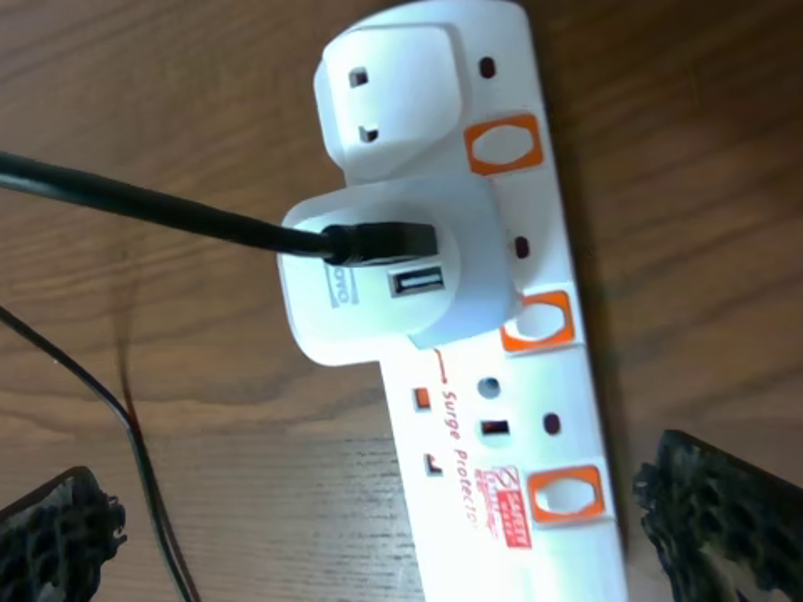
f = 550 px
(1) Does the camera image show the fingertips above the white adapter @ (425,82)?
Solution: No.
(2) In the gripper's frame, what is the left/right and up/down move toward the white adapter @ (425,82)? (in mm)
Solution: It's 21 millimetres to the right and 62 millimetres up.
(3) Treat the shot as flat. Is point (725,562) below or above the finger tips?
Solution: Point (725,562) appears below the finger tips in the shot.
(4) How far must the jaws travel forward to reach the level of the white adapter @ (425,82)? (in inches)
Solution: Roughly 4.2 inches.
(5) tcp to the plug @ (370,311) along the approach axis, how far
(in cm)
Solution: About 6.3 centimetres.
